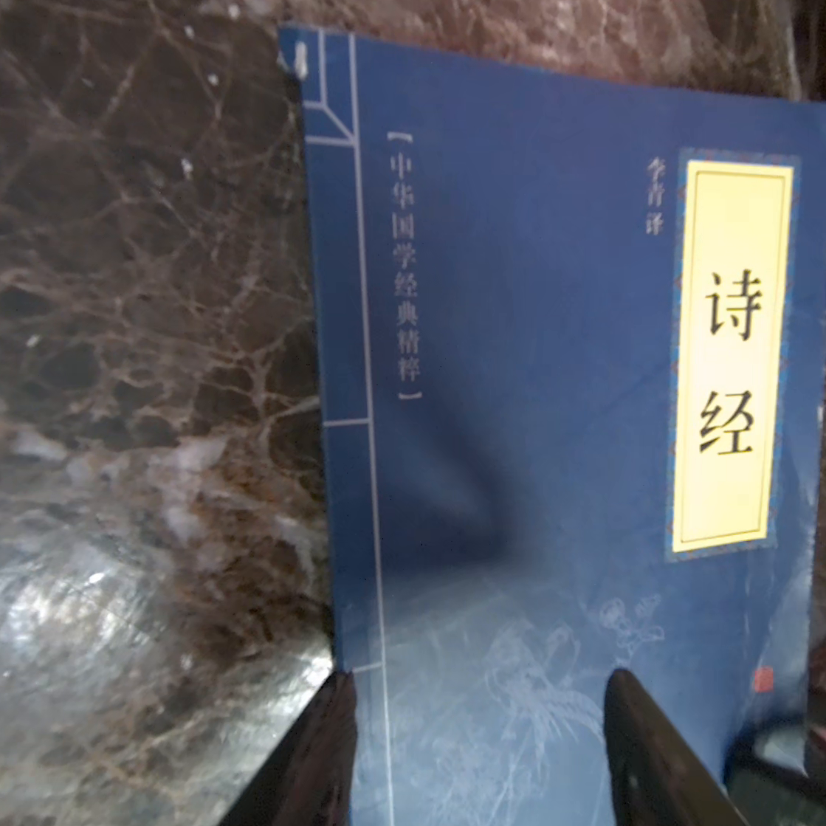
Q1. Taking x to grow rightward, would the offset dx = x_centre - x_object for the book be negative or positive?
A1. negative

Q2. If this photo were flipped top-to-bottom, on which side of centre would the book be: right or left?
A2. right

